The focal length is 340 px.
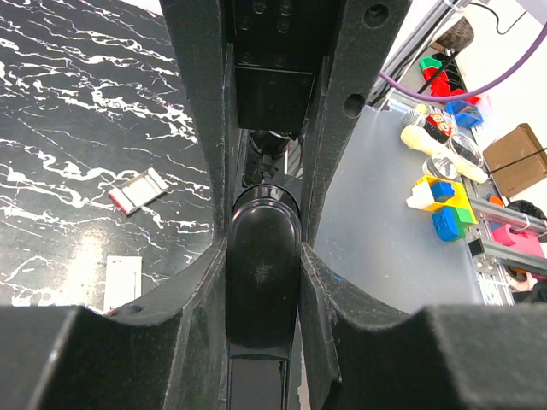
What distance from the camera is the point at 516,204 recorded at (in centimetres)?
184.4

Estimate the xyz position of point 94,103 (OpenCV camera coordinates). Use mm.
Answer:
(-262, -157, 503)

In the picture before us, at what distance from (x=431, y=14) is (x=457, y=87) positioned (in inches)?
97.44

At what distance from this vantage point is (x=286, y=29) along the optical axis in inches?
5.23

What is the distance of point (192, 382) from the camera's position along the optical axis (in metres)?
0.069

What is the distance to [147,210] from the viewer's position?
0.455m

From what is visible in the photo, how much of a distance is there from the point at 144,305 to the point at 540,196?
2622 mm

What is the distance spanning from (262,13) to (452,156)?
739 mm

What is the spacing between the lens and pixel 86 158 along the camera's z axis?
1.501 feet

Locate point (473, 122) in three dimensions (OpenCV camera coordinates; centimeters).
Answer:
(154.6, -63.7, 247.8)

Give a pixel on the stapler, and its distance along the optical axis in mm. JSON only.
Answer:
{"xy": [263, 282], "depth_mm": 123}

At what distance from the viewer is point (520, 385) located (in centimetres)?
3.0

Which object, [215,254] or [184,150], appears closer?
[215,254]

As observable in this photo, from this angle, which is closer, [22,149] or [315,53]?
[315,53]

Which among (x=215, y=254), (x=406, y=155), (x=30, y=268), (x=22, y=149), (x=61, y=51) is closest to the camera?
(x=215, y=254)

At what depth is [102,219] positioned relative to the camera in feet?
1.396

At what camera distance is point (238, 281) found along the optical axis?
4.87 inches

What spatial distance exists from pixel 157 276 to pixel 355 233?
33.6cm
